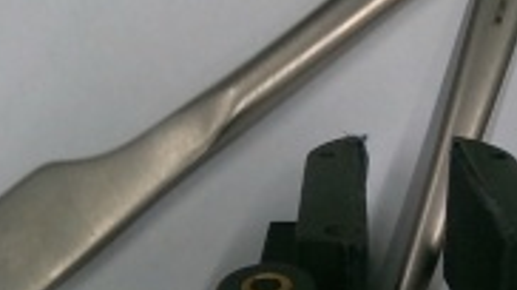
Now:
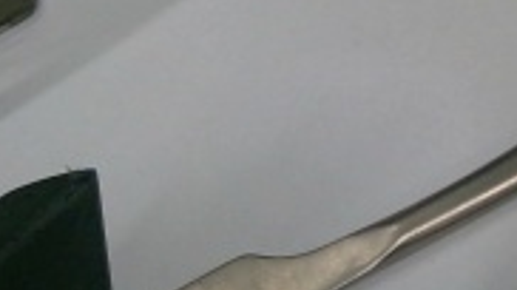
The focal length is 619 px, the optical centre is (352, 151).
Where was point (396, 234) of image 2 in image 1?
[234, 99]
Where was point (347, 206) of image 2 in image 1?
[172, 75]
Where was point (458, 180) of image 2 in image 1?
[308, 16]
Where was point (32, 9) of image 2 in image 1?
out of view
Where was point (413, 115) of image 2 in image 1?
out of view
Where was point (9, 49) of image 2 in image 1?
out of view
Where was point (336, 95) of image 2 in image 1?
out of view
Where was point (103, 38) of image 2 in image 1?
out of view
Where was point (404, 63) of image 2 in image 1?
out of view
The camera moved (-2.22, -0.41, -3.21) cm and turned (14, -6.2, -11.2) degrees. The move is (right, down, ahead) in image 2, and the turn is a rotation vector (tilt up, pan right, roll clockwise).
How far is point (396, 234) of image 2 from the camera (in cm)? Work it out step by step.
In image 1: (234, 99)
Lens distortion: small
Corrected for the turn = (234, 99) rotated by (-14, 6.2, 11.2) degrees = (299, 235)
Shift in x = 299 - 396 = -97 px
Pixels from centre = 299 - 352 = -53 px
Depth = (focal length * move right - pixels from centre * move ahead) / shift = (619 * (-2.22) - (-53) * (-3.21)) / (-97) = (-1374.18 - 170.13) / (-97) = -1544.31 / (-97) = 15.9 cm
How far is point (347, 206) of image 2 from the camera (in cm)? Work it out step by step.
In image 1: (172, 75)
Lens distortion: small
Corrected for the turn = (172, 75) rotated by (-14, 6.2, 11.2) degrees = (246, 200)
Shift in x = 246 - 347 = -101 px
Pixels from centre = 246 - 352 = -106 px
Depth = (focal length * move right - pixels from centre * move ahead) / shift = (619 * (-2.22) - (-106) * (-3.21)) / (-101) = (-1374.18 - 340.26) / (-101) = -1714.44 / (-101) = 17.0 cm
